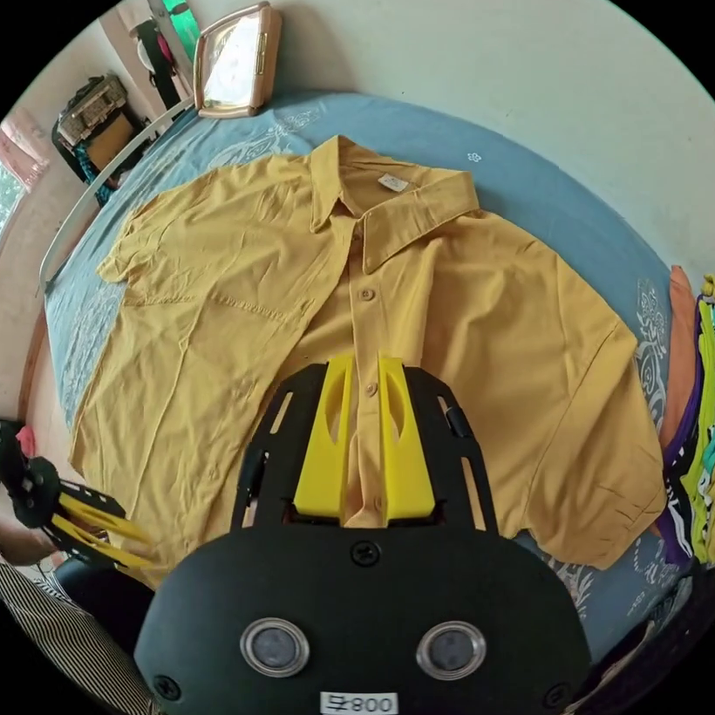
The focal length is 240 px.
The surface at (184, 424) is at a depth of 25.9 cm.
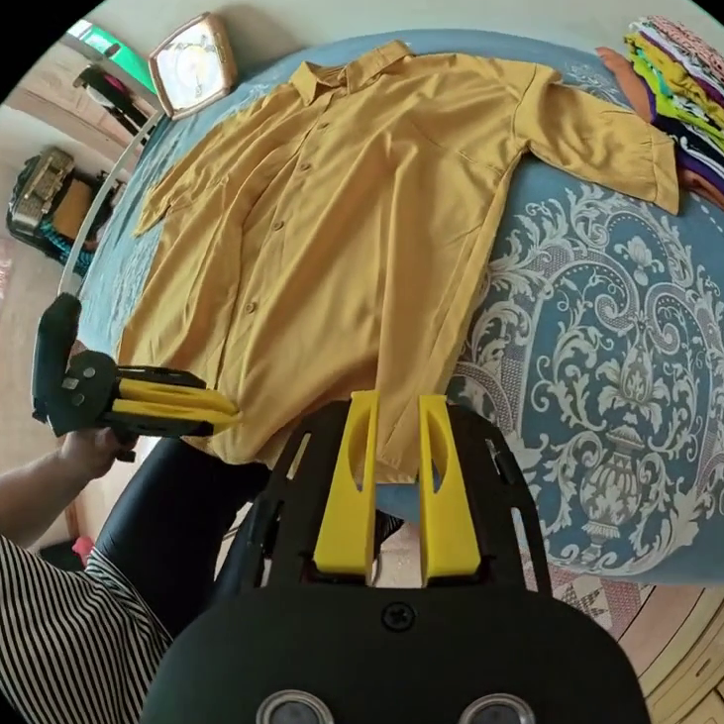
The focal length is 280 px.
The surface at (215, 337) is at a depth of 37.4 cm.
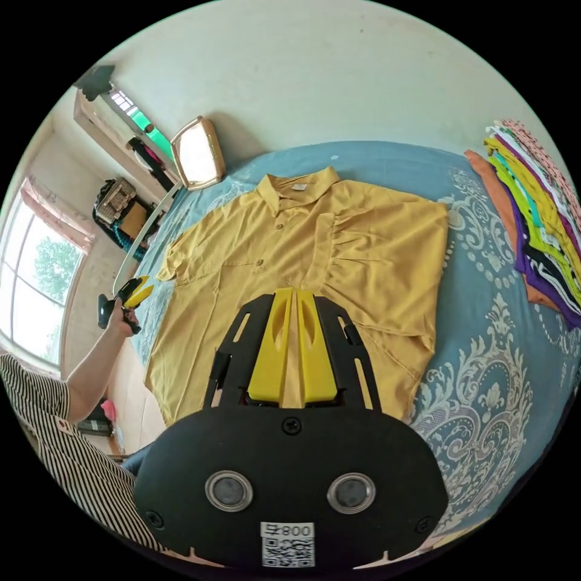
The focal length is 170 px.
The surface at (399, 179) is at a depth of 31.9 cm.
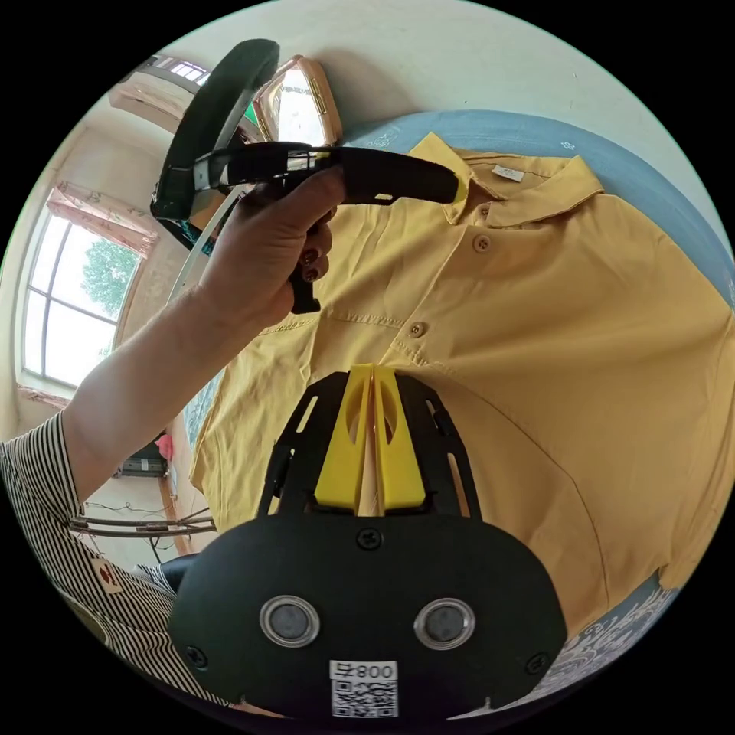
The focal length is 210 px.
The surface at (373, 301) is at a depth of 22.3 cm.
